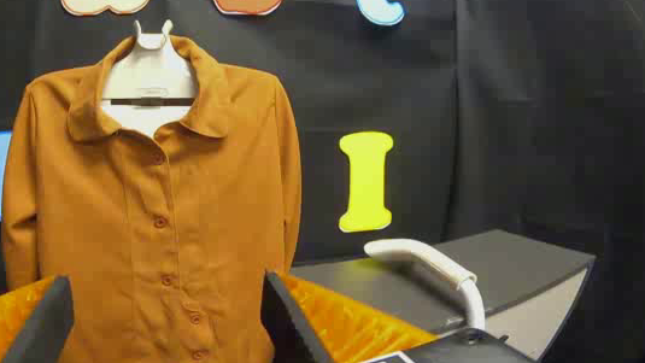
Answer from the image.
> I want to know how far the white garment steamer handle near (435, 268) is from the camera. Use m.
0.586
> Depth to the orange-brown buttoned shirt near (160, 232), please. Use m.
0.490
> Tell me the distance from the camera to the surface at (203, 106). Use m.
0.495
> What's the range from the camera to the surface at (347, 339)? Use m.
0.113
> Which is further off, the surface at (46, 271) or the surface at (18, 21)?
surface at (18, 21)
> Please tell me the depth of the surface at (170, 77) as seen from the camera. Use m.
0.510
> Tell me the distance from the camera to the surface at (154, 89). Use m.
0.499
